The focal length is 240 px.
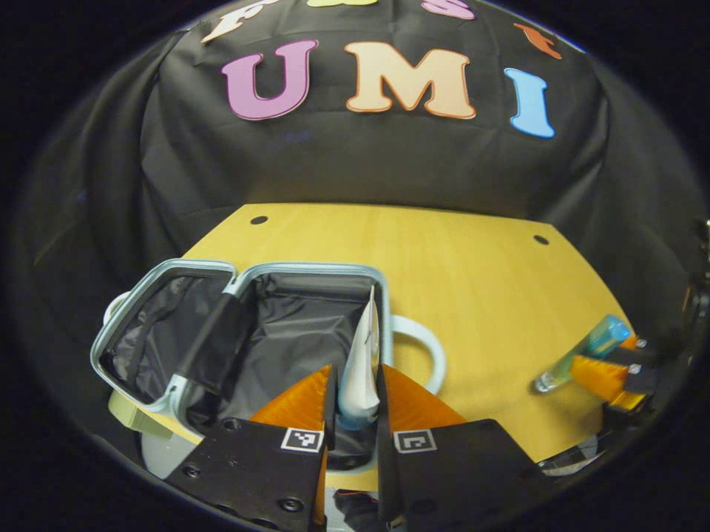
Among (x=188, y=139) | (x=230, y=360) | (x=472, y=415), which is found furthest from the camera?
(x=188, y=139)

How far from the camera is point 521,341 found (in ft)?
0.988

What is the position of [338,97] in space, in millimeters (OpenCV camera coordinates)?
(-47, -497, 467)

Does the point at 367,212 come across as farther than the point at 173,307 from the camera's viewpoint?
Yes

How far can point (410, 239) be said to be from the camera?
0.554 metres

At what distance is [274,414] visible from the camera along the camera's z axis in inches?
2.92

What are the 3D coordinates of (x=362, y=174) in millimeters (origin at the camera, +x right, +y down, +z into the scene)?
(21, -295, 627)

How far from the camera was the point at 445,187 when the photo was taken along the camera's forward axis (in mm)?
632

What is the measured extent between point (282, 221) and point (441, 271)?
45.6 cm

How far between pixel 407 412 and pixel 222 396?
0.909ft

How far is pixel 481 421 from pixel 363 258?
0.444 meters

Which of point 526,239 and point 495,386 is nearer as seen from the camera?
point 495,386

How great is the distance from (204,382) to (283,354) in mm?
123

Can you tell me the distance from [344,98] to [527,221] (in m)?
0.725

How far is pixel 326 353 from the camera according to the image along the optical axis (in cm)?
30.0

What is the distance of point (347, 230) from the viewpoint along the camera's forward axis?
59.3 cm

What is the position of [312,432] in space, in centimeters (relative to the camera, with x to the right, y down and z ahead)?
(-1.5, 6.6, 6.2)

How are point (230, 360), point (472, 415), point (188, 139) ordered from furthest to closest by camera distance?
point (188, 139)
point (230, 360)
point (472, 415)

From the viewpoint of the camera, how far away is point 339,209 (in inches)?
27.36

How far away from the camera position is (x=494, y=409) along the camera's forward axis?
21.9cm

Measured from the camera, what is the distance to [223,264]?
371 millimetres

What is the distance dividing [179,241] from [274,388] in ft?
2.909
